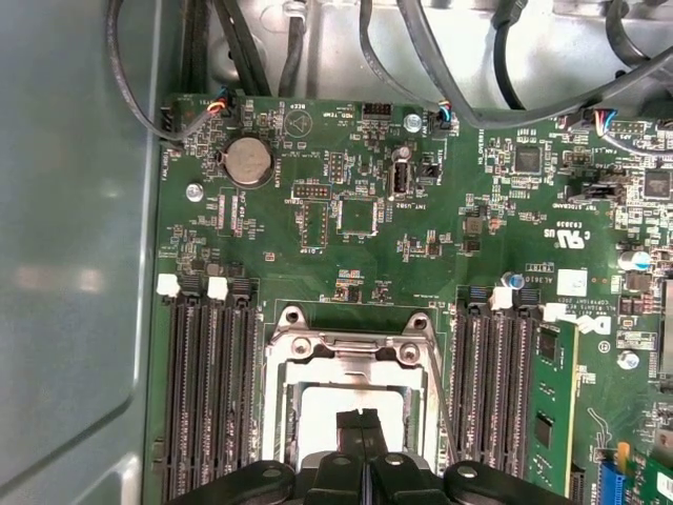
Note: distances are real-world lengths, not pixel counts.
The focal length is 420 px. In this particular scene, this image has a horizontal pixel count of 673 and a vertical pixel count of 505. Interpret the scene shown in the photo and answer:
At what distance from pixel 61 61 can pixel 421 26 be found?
10.7 centimetres

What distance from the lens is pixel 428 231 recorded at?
18.3 centimetres

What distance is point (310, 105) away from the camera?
184 millimetres

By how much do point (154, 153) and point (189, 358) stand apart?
0.090 metres

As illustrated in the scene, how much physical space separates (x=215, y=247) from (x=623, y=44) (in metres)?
0.191

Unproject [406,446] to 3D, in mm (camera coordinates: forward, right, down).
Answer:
(179, 31, 82)

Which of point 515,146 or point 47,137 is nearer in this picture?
point 47,137

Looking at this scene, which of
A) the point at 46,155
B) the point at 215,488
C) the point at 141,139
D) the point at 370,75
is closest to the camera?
the point at 215,488

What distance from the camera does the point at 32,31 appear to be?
0.110 meters

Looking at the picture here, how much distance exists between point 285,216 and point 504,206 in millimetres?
96

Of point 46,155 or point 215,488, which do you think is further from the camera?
point 46,155

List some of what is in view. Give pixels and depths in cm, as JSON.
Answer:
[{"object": "green motherboard", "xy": [358, 226], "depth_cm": 18.4}, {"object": "cpu", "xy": [313, 413], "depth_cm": 17.5}, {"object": "green memory strip", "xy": [547, 411], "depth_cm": 16.4}]

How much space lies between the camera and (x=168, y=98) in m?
0.182

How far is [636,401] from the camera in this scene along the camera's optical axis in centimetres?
18.2

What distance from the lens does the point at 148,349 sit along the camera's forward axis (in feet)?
0.600

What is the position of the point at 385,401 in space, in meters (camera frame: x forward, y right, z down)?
(0.175, 0.021, 0.061)

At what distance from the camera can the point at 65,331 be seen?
0.426ft

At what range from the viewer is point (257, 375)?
182 millimetres
